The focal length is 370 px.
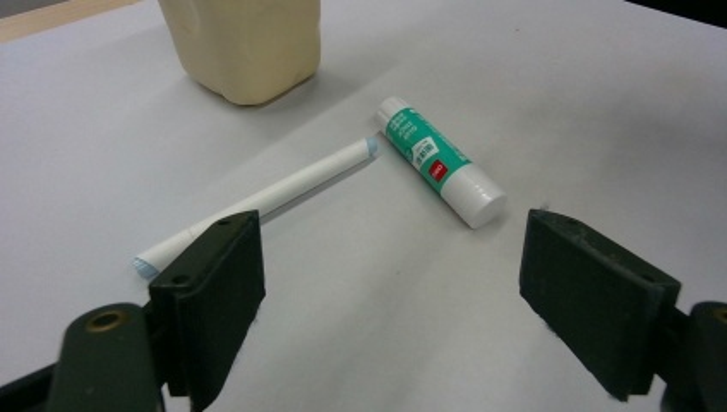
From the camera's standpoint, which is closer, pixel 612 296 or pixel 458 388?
pixel 612 296

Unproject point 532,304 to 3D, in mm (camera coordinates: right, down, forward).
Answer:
(43, 25, 95)

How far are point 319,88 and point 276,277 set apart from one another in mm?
159

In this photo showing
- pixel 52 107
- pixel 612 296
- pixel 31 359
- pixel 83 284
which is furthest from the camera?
pixel 52 107

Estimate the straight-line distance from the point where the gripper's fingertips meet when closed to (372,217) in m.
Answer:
0.096

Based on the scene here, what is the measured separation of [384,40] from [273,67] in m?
0.133

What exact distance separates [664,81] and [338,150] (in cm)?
29.5

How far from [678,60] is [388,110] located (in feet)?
1.005

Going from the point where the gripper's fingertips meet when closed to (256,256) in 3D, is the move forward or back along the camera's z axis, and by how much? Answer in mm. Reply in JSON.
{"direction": "back", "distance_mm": 20}

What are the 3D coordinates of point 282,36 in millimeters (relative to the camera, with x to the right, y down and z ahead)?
(-51, -106, 233)

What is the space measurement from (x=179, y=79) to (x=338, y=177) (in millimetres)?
154

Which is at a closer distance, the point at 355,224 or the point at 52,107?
the point at 355,224

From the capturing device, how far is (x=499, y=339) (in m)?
0.170

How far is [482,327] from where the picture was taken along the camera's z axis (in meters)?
0.173

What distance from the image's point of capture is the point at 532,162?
246mm

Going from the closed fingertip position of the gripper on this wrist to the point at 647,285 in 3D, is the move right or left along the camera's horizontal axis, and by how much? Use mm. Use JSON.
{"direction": "right", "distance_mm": 40}

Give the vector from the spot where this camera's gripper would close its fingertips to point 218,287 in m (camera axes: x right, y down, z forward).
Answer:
(-0.038, 0.009, -0.040)

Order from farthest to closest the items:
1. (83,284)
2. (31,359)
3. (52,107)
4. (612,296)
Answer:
1. (52,107)
2. (83,284)
3. (31,359)
4. (612,296)

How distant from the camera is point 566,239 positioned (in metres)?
0.082

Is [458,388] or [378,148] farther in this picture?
[378,148]

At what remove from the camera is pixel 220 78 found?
24.2 centimetres

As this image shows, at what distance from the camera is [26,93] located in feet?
0.846

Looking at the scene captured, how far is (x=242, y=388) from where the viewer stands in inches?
5.93

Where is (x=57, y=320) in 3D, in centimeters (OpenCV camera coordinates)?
(-13.5, 5.0, 16.3)

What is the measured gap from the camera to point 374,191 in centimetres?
22.1

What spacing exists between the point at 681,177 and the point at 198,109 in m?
0.330

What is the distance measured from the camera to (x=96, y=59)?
288 mm
